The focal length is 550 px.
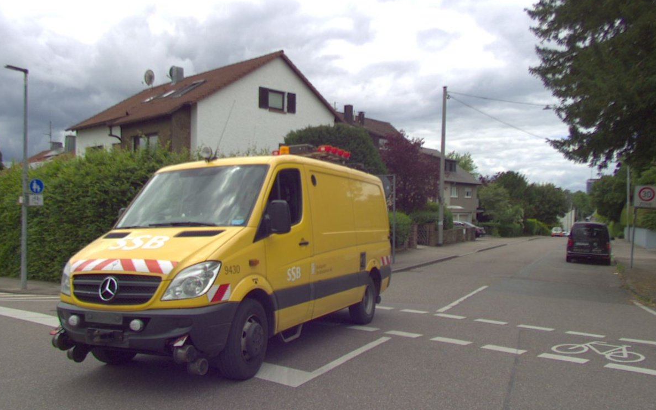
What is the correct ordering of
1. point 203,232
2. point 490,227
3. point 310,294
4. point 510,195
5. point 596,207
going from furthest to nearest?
point 596,207
point 510,195
point 490,227
point 310,294
point 203,232

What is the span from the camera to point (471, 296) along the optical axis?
12943 millimetres

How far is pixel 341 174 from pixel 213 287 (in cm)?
333

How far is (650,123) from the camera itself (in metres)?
13.9

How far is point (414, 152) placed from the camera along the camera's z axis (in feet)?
109

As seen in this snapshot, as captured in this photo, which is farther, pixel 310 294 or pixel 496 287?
pixel 496 287

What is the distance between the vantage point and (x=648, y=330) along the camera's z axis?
9.16m

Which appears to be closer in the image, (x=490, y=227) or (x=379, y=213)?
(x=379, y=213)

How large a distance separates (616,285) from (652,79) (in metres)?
7.75

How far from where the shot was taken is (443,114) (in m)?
32.6

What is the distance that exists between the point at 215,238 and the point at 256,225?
2.50ft

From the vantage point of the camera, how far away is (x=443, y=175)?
3262 centimetres

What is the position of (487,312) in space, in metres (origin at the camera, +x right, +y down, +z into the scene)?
(2.96, 1.95, 10.47)

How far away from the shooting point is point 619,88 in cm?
1220

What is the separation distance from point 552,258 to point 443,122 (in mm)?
9397

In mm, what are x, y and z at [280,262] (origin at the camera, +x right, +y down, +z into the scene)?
(-501, 588, 5771)

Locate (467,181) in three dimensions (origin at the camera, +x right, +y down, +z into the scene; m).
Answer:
(17.05, -2.74, 69.35)

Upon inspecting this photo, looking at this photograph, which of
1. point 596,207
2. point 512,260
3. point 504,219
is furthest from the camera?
point 596,207

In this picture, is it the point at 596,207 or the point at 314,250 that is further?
the point at 596,207

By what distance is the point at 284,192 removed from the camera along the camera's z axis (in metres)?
6.02

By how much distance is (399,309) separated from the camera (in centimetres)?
1068

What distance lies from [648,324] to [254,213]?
7056mm

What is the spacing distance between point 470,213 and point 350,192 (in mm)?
53750
